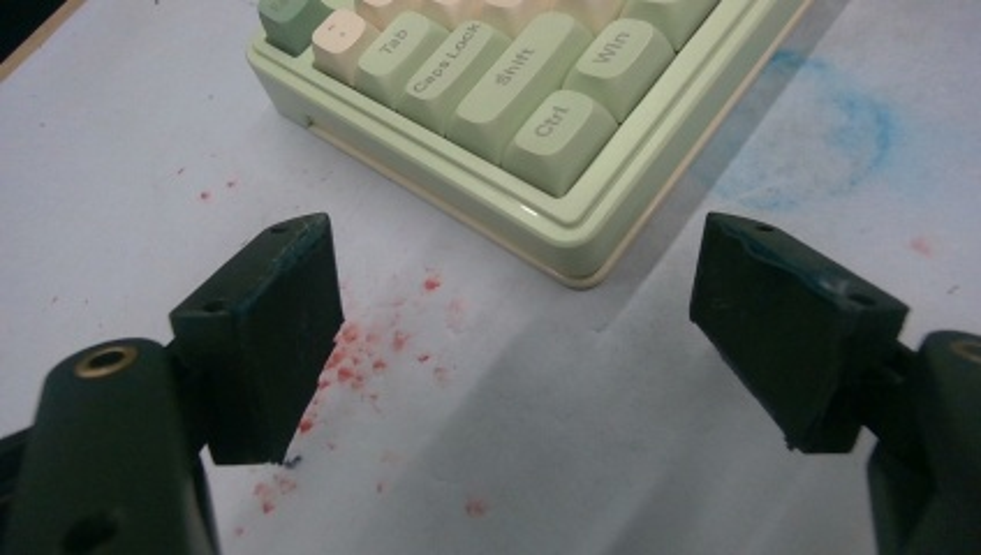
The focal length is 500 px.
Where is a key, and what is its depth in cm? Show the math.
Location: (628, 56)
Edges: (594, 98), (651, 28)
Size in pixels = sqrt((651 - 594)^2 + (98 - 28)^2) = 90 px
Actual size ≈ 2.0 cm
Distance from the camera = focal length * actual size / size in pixels = 500 * 2.0 / 90 = 11.1 cm
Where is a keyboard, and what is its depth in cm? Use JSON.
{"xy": [535, 109], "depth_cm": 12.0}
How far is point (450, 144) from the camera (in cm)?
12.5
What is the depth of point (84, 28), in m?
0.29
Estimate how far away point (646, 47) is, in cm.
11.2
